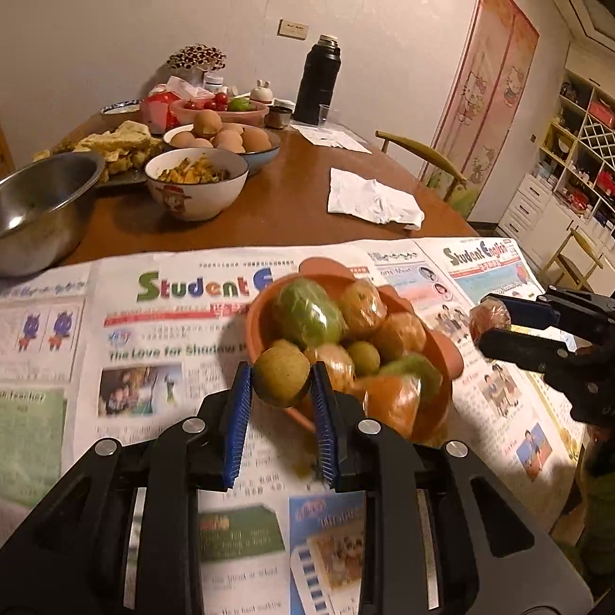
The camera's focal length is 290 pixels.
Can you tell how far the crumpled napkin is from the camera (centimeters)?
Along the camera's viewing axis, the crumpled napkin is 41.2 cm out.
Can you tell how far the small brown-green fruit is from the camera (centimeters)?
Along the camera's viewing axis, the small brown-green fruit is 11.1 cm out.
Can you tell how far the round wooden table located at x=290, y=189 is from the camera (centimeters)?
Along the camera's viewing axis, the round wooden table is 39.3 cm out.
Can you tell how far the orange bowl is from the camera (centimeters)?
Along the camera's viewing axis, the orange bowl is 19.7 cm out.
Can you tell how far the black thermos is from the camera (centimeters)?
Along the camera's viewing axis, the black thermos is 64.1 cm out.
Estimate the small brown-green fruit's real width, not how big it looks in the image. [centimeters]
A grasp on the small brown-green fruit requires a jaw opening of about 2.5 cm.
